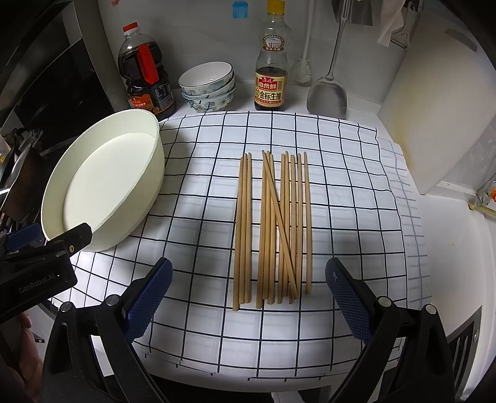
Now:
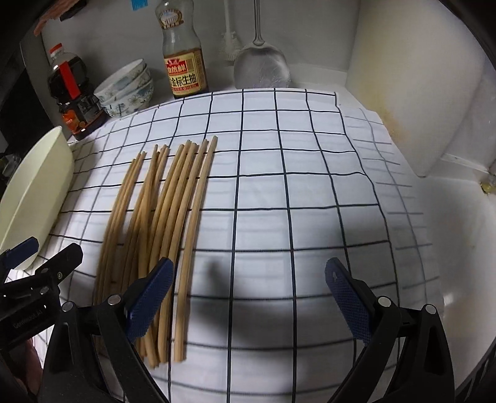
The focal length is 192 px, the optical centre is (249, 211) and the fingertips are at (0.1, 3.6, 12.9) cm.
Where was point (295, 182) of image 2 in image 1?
[356, 192]
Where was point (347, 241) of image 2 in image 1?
[381, 228]
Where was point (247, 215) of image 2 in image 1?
[335, 209]
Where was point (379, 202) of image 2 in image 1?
[397, 209]
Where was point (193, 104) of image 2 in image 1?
[280, 119]
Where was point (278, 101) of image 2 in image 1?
[341, 130]
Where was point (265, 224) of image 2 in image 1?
[345, 215]
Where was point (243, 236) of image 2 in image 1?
[334, 221]
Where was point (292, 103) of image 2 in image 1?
[350, 134]
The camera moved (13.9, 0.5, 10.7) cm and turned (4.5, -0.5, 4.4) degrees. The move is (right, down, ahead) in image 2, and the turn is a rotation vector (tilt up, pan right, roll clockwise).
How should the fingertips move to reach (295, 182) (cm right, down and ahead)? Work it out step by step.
Match in image 1: (356, 192)
Lens distortion: too large to triangulate
Depth ≈ 18.2 cm
Right of the camera ≈ 4.5 cm
Down from the camera ≈ -2.9 cm
Offset = (right, down, depth) - fingertips = (4.5, -2.9, 18.2) - (0.1, 3.6, 12.9) = (4.4, -6.5, 5.3) cm
Between the fingers? no
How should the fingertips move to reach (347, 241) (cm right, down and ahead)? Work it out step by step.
Match in image 1: (381, 228)
Lens distortion: too large to triangulate
Depth ≈ 14.8 cm
Right of the camera ≈ 8.4 cm
Down from the camera ≈ 2.6 cm
Offset = (right, down, depth) - fingertips = (8.4, 2.6, 14.8) - (0.1, 3.6, 12.9) = (8.3, -1.0, 1.9) cm
Between the fingers? no
